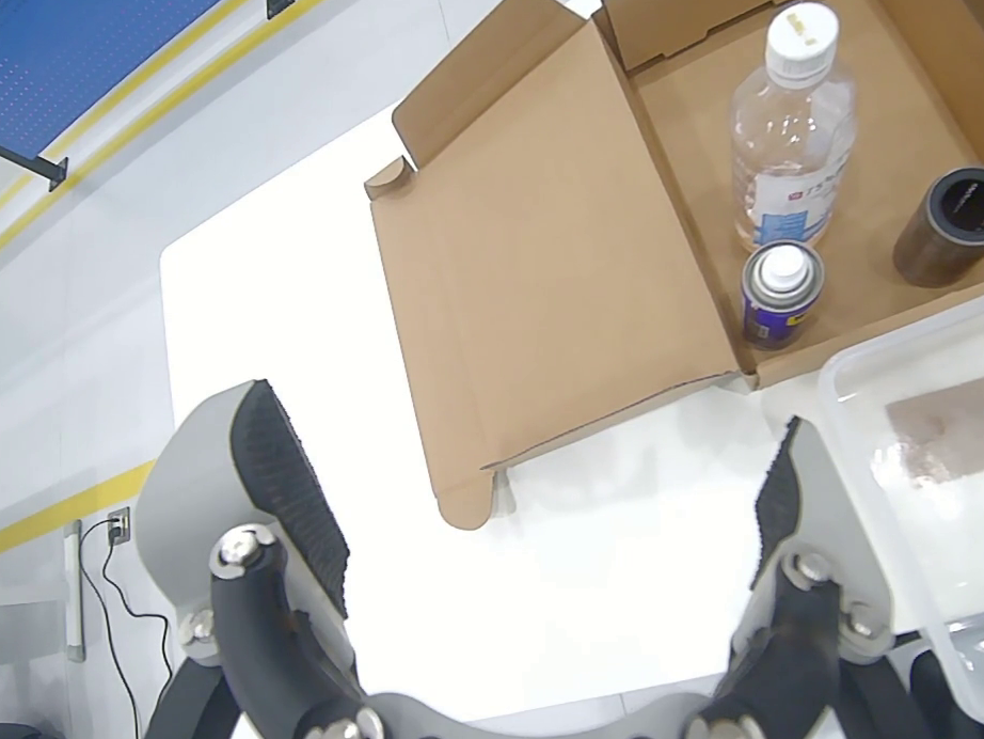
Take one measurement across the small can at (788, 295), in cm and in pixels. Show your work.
Real span ~ 4.1 cm
Endpoints: (742, 295), (819, 295)
Span in the image = 819 - 742 = 77 px
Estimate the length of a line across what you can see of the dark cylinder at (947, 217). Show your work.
Real span ~ 4.9 cm
Endpoints: (926, 194), (982, 257)
Span in the image = sqrt((982 - 926)**2 + (257 - 194)**2) = 84 px
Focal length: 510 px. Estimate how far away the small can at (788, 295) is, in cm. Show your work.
Distance from the camera = focal length * real span / span in the image = 510 * 4.1 / 77 = 27.2 cm
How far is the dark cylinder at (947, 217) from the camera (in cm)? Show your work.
Distance from the camera = focal length * real span / span in the image = 510 * 4.9 / 84 = 29.8 cm
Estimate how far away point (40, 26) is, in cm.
174.4
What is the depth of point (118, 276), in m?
1.929
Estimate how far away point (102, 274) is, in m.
1.974
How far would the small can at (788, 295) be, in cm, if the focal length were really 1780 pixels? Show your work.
Distance from the camera = focal length * real span / span in the image = 1780 * 4.1 / 77 = 94.8 cm
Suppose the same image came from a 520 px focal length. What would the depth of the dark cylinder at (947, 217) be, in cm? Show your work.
Distance from the camera = focal length * real span / span in the image = 520 * 4.9 / 84 = 30.3 cm
